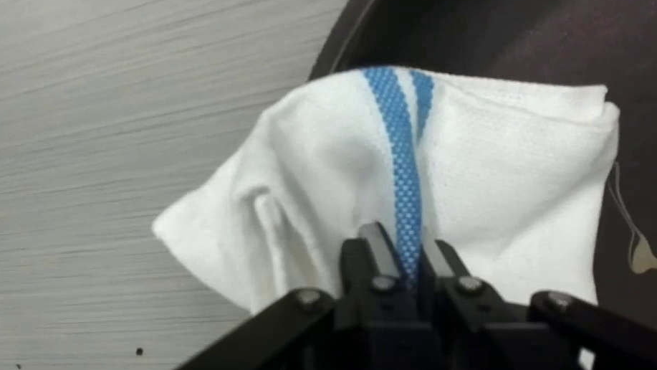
[request] Which object has the greater depth, the point at column 463, row 188 or the point at column 6, row 67? Return JSON.
[reply] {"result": "point at column 6, row 67"}
[request] Compare the depth of the point at column 129, row 247 and the point at column 391, row 22. Which is farther? Return JSON.
[reply] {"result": "point at column 129, row 247"}
[request] The point at column 251, row 168 is how far from the camera? In metres, please. Return JSON.
[reply] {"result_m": 0.17}
[request] Guess how far the point at column 508, row 68 is from the lens. In metres, please. Return JSON.
[reply] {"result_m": 0.19}
[request] The point at column 634, row 133 — depth? In metres, please. Return JSON.
[reply] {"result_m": 0.18}
